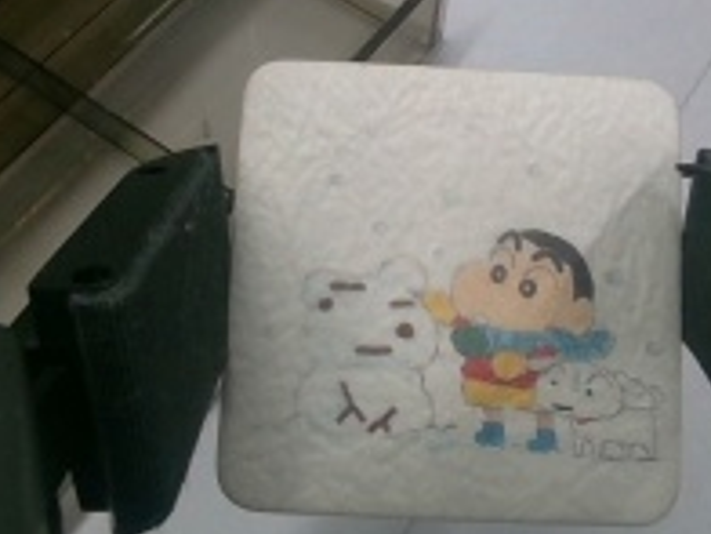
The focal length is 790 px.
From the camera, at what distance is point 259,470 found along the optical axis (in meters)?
0.089

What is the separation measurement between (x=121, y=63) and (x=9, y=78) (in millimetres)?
28

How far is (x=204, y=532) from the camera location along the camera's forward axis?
6.34 inches

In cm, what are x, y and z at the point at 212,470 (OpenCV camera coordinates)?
(-3.0, 4.3, 16.7)

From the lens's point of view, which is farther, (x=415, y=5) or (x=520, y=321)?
(x=415, y=5)

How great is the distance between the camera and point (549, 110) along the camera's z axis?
9.3 centimetres

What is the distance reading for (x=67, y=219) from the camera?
0.195m

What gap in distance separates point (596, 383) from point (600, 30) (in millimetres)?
154

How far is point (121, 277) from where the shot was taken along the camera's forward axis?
6.9 cm

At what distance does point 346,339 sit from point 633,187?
3.8cm

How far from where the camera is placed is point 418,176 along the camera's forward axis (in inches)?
3.62

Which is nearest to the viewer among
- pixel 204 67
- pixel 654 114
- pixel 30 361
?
pixel 30 361

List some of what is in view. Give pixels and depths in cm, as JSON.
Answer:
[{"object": "small white square pack", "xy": [451, 303], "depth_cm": 9.0}]

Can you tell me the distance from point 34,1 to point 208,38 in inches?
1.71

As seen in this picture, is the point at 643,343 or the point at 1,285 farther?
the point at 1,285

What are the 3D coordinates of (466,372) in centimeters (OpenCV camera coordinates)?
(1.3, 1.2, 8.9)

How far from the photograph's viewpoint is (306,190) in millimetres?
93

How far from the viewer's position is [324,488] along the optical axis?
0.089m
